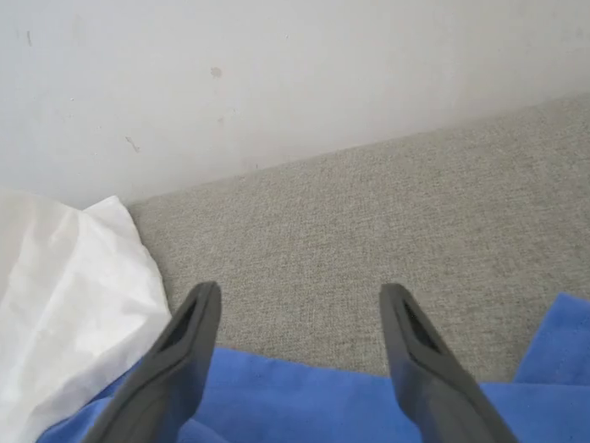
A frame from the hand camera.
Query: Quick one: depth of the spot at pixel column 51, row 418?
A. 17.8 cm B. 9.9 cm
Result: A
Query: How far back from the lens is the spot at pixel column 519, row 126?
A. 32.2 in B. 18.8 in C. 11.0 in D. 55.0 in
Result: C
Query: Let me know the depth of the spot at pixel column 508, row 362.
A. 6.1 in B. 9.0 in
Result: A
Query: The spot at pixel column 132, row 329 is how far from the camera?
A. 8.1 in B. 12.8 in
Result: A
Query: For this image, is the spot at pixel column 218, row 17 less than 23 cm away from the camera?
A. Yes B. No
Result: B
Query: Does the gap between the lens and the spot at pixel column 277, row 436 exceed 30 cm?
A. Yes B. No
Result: B
